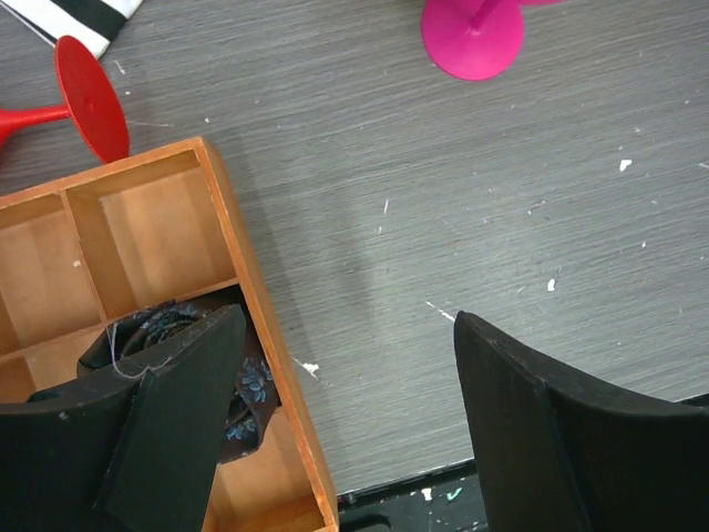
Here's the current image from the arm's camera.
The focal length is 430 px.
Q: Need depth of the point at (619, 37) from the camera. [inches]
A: 12.5 inches.
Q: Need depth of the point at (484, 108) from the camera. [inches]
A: 12.3 inches.
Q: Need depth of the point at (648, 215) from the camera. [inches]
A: 12.9 inches.
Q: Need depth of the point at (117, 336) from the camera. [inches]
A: 9.0 inches.
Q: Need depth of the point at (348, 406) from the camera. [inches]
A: 12.5 inches.
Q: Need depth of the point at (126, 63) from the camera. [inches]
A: 11.5 inches.
